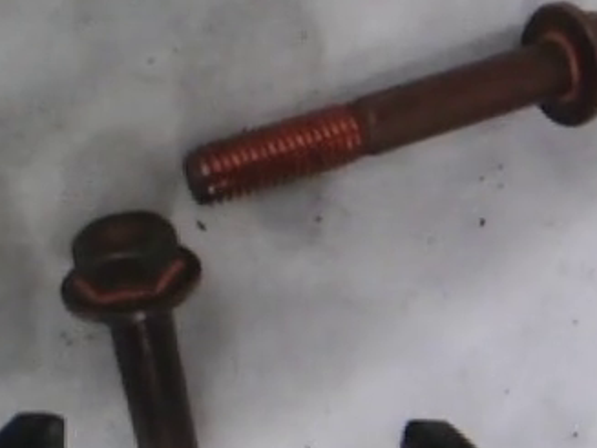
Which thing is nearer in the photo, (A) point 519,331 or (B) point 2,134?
(B) point 2,134

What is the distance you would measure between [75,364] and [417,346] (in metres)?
0.06

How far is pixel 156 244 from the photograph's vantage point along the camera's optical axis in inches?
4.95

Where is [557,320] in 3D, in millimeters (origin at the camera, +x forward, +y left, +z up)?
(180, -50, -19)

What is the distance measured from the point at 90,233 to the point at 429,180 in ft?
0.20

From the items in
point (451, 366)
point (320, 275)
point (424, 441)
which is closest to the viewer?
point (424, 441)

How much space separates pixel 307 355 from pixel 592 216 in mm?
61

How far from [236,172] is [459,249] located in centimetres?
5.2

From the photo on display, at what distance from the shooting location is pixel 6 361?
13.1 centimetres

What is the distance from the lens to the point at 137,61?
4.95 inches

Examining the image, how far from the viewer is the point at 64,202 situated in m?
0.13

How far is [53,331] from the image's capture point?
5.24 inches

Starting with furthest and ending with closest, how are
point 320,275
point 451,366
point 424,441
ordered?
point 451,366 → point 320,275 → point 424,441

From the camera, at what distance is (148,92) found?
0.13m

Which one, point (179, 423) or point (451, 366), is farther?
point (451, 366)

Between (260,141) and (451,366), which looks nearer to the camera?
(260,141)

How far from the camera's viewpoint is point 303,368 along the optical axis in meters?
0.16

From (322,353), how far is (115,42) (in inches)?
2.56

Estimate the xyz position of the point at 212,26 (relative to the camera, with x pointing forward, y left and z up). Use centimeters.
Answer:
(12.9, 1.2, 2.8)

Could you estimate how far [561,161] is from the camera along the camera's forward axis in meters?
0.17

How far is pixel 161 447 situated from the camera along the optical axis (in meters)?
0.14

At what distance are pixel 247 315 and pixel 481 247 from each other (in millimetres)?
46

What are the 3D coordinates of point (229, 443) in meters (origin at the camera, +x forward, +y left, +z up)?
(0.154, 0.012, -0.038)
